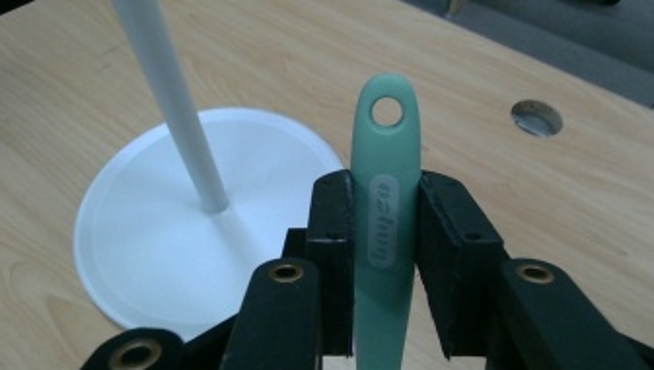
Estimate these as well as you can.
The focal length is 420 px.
is pixel <16, 267> behind pixel <472, 335> depth-wise
Yes or no?
yes
Now find how far pixel <487, 341> is from pixel <16, 267>. Measure in centimetres. Just the number.
34.7
Work out how far pixel <250, 125> is from the camera's viewpoint. Measure in centimetres. Just the number.
37.8
distance from pixel <635, 14> to pixel <472, 335> (centimetres)? Just the number.
197.5
Kindly provide the distance between pixel <250, 125> and pixel <156, 335>. Measure in centimetres. Just the number.
32.9
Which object lies further away from the lens, pixel <635, 14> or pixel <487, 341>?
pixel <635, 14>
What's the camera's distance to pixel <289, 6> (centimetres)? Just the number.
50.8
